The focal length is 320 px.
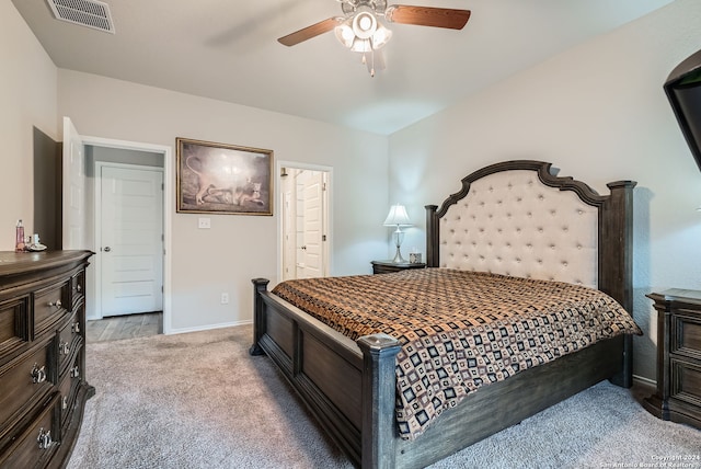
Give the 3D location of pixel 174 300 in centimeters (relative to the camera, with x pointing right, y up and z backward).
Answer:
(-187, -71, -338)

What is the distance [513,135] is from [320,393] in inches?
112

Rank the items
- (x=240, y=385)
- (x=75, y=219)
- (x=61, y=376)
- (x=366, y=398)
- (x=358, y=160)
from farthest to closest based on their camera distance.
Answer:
(x=358, y=160) → (x=75, y=219) → (x=240, y=385) → (x=61, y=376) → (x=366, y=398)

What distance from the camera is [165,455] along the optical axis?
1499 millimetres

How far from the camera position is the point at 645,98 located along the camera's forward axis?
86.8 inches

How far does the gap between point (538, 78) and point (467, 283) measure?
1946 millimetres

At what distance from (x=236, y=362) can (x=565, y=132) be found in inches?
131

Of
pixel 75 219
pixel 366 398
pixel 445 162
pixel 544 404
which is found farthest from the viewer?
pixel 445 162

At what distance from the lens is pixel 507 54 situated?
2646 mm

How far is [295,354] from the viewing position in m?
1.98

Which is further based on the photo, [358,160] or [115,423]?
[358,160]

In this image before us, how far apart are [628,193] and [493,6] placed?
61.3 inches

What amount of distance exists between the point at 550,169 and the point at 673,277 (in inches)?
44.3

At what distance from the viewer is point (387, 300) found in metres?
1.91

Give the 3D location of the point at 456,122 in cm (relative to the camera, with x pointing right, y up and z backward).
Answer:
(121, 129, -362)

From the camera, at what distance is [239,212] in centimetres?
371

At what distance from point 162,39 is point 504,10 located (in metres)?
2.51

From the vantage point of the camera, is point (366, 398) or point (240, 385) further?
point (240, 385)

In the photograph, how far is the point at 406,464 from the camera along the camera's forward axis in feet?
4.04

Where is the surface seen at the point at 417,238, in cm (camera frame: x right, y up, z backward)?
(89, -5, -419)

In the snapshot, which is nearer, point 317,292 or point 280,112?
point 317,292

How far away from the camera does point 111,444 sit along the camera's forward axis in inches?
62.4

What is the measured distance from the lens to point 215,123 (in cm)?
357
